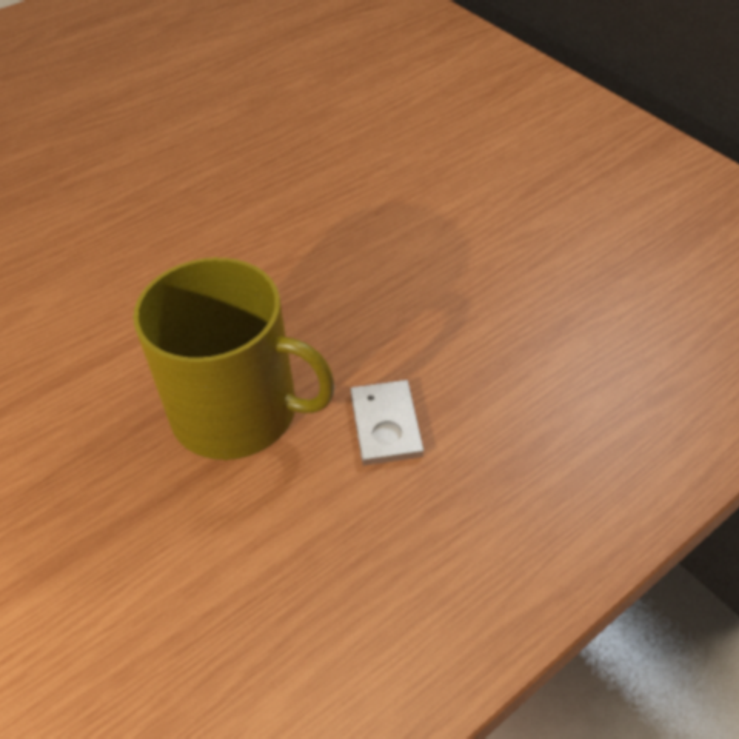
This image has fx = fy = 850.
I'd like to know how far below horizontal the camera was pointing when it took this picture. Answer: roughly 50 degrees
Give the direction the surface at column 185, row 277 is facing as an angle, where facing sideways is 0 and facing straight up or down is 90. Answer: roughly 0 degrees
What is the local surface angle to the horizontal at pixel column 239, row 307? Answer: roughly 90 degrees
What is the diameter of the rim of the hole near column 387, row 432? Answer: roughly 2.1 cm
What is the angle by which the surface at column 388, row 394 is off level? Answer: roughly 0 degrees
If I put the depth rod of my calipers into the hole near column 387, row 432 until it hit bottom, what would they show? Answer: roughly 0.5 cm
